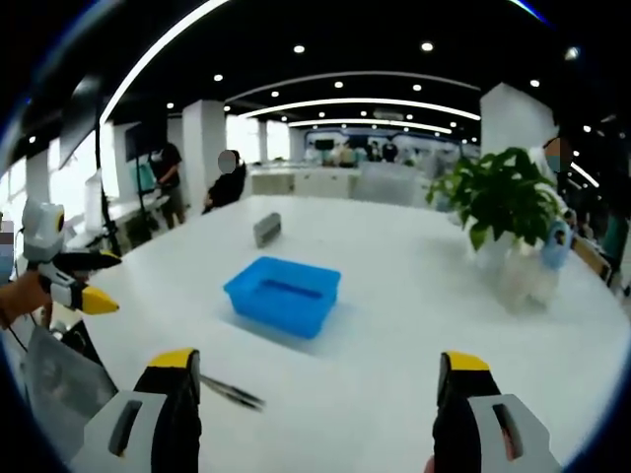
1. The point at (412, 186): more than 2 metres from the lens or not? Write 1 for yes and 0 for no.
0
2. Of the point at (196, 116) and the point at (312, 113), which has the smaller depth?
point at (196, 116)
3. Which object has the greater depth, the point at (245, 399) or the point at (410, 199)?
point at (410, 199)
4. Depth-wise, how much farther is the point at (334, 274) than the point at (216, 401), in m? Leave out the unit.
0.18
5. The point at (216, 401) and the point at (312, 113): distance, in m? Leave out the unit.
6.22
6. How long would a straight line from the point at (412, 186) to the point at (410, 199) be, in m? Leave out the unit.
0.10
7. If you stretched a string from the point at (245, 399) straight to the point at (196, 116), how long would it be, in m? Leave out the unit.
4.34
